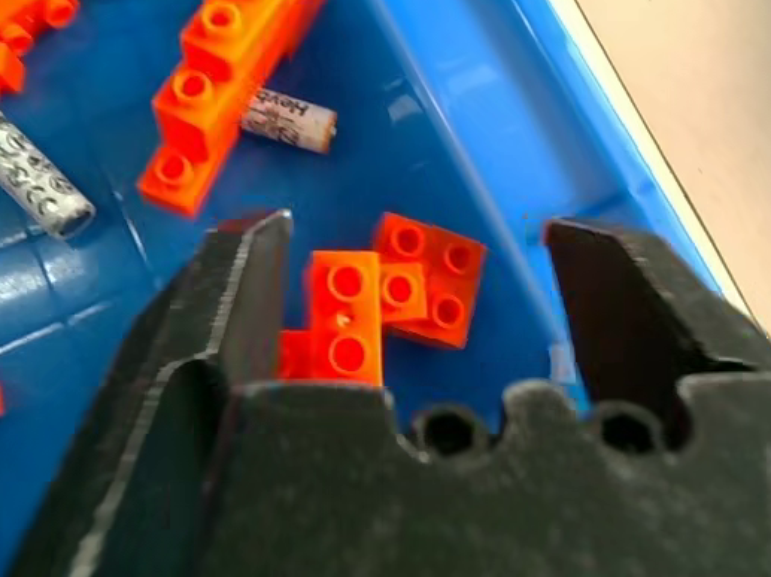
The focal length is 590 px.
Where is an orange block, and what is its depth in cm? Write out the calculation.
Location: (230, 54)
Endpoints: (182, 52), (253, 95)
Size in pixels = sqrt((253 - 182)^2 + (95 - 52)^2) = 83 px
Actual size: about 2.3 cm
Distance = focal length * actual size / size in pixels = 590 * 2.3 / 83 = 16.3 cm
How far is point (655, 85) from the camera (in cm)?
22.4
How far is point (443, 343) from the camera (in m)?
0.165
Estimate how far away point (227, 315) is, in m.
0.068
